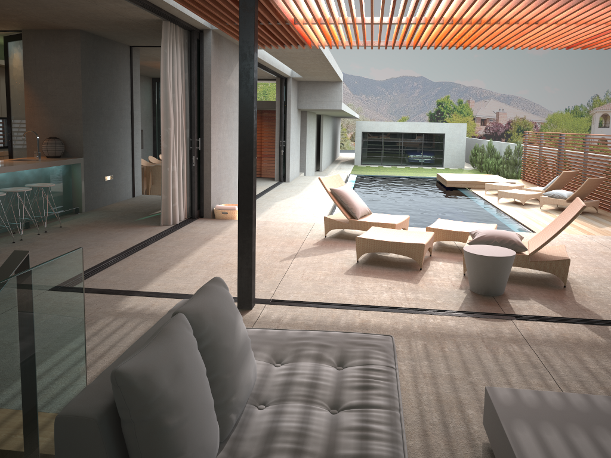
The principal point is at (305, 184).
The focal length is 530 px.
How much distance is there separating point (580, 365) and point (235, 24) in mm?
5430

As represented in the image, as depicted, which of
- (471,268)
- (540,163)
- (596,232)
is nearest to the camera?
(471,268)

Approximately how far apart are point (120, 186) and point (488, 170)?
884 inches

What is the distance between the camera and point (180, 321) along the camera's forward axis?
1.76 metres

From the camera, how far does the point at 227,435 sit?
1894 millimetres

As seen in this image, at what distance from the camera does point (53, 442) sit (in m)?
2.11

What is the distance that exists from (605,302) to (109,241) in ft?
18.1

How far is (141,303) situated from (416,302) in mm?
2365

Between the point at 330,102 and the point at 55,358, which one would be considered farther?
the point at 330,102

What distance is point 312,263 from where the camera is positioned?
231 inches

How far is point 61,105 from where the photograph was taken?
8589 mm

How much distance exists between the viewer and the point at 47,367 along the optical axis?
2.05m

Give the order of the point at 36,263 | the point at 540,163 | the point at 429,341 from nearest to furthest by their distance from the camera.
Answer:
the point at 429,341 → the point at 36,263 → the point at 540,163

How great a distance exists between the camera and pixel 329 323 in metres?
4.07

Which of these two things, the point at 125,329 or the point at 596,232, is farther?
the point at 596,232

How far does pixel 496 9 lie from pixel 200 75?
4.52 m

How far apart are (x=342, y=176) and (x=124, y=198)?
1011cm

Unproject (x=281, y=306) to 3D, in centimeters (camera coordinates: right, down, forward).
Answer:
(-20, 102, 443)

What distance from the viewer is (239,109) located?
164 inches

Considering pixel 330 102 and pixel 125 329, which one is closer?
pixel 125 329

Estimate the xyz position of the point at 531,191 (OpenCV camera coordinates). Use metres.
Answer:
(5.64, 0.17, 13.16)

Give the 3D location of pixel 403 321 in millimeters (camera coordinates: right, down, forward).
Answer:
(773, 1075, 4153)

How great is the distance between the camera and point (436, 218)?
1070 centimetres
